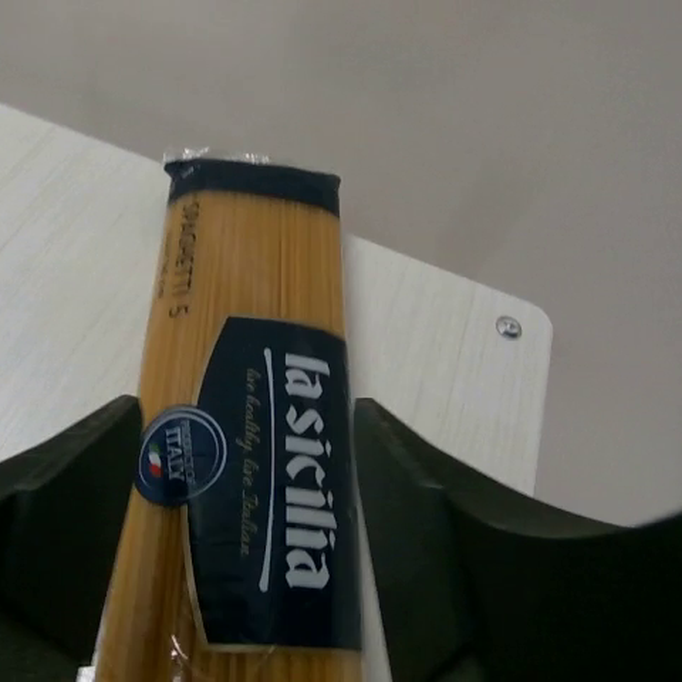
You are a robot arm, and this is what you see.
Along the approach direction, how far must the gripper still advance to reach the long orange-tan spaghetti pack located at (x=252, y=284)? Tell me briefly. -> Estimated 6.3 cm.
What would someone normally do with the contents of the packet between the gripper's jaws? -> Boil and eat them as a meal
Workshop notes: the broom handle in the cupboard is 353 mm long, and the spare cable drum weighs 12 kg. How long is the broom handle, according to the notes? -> 353 mm
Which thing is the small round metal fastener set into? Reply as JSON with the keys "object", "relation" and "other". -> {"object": "round metal fastener", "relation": "in", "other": "pale board"}
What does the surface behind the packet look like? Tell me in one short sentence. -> It is a pale, whitish board with a faint wood grain and a rounded corner.
